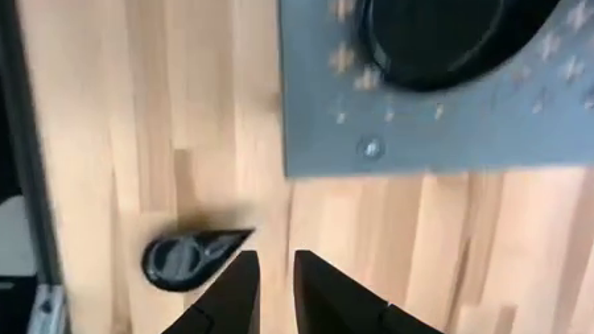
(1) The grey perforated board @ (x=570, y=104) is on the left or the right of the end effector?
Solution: Right, as far as I can tell.
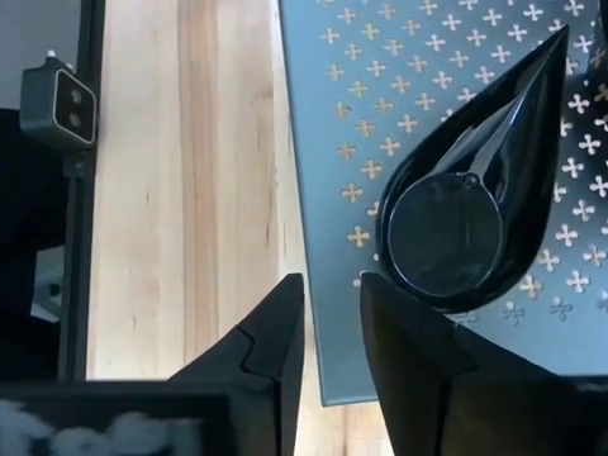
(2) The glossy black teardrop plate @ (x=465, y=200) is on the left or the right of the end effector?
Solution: Right, as far as I can tell.
